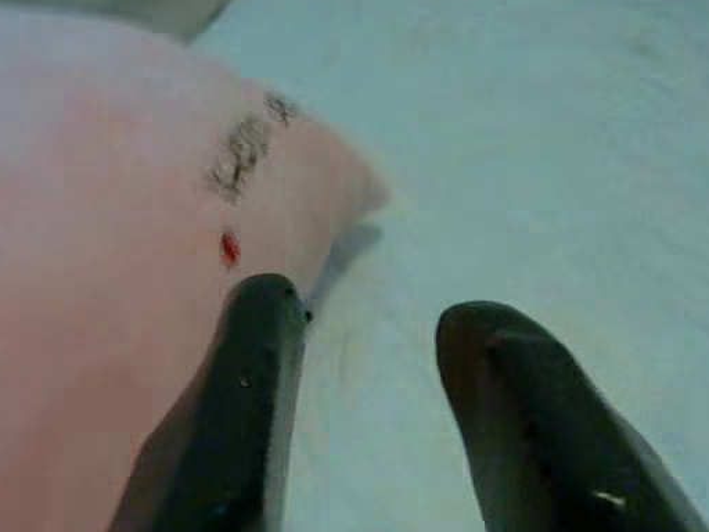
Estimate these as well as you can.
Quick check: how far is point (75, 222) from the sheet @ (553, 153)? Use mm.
Straight-line distance, point (75, 222) to the sheet @ (553, 153): 391 mm.
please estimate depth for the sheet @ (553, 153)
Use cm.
The sheet @ (553, 153) lies at roughly 45.3 cm from the camera.
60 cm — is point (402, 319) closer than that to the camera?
Yes
